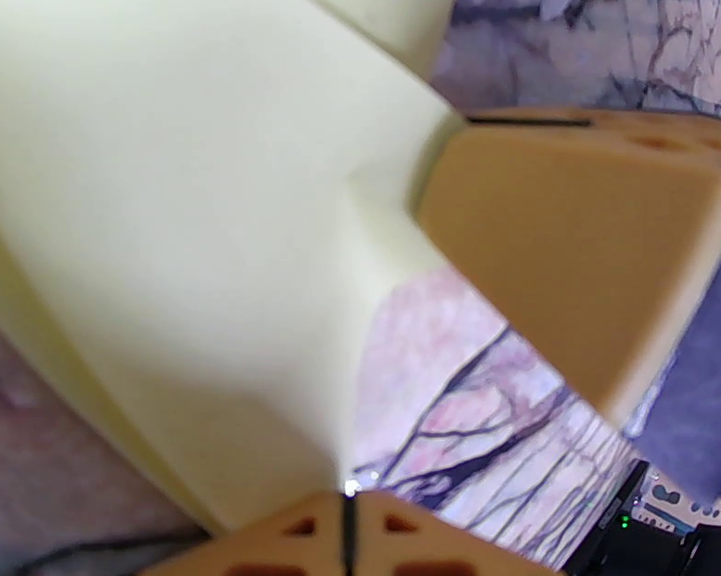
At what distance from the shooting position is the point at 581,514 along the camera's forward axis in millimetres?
327

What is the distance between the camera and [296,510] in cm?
8.5

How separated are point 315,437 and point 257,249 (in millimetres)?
37

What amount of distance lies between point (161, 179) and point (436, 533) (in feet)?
0.187

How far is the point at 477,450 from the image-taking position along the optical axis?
0.156m

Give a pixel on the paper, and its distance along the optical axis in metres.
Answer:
(137, 127), 0.059 metres

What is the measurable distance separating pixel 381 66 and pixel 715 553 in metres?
0.424

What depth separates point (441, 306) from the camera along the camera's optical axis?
11.9 centimetres

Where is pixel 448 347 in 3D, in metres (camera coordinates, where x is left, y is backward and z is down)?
(-0.018, -0.126, 0.012)

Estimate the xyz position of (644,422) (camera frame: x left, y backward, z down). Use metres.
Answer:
(-0.035, -0.070, 0.018)

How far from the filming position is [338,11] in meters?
0.075

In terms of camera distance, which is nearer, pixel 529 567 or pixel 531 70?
pixel 529 567

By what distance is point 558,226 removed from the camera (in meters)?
0.071

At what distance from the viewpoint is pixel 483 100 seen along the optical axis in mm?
110

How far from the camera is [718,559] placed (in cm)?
33.7

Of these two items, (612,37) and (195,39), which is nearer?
(195,39)

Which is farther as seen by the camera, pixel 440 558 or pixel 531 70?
pixel 531 70
